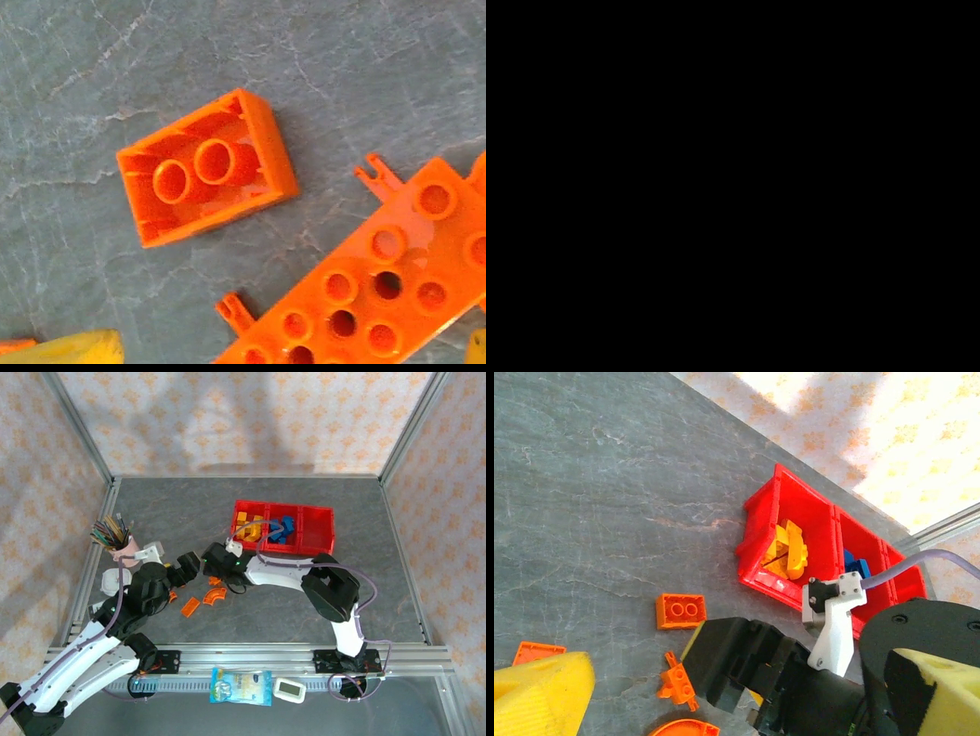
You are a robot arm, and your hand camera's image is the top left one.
Prompt: In gripper-forward terms, how far away is the flat orange plate at column 370, row 331 from the tips (m)?
Response: That'd be 0.011 m.

Prompt: offset fingertips→the small orange brick at column 208, row 179, gripper frame, all three axes
Answer in m.
Response: Roughly 0.025 m left, 0.022 m up and 0.043 m forward.

Prompt: Is the flat orange plate at column 370, row 331 on the left or right of the gripper as seen in the photo?
Response: Right, no doubt.

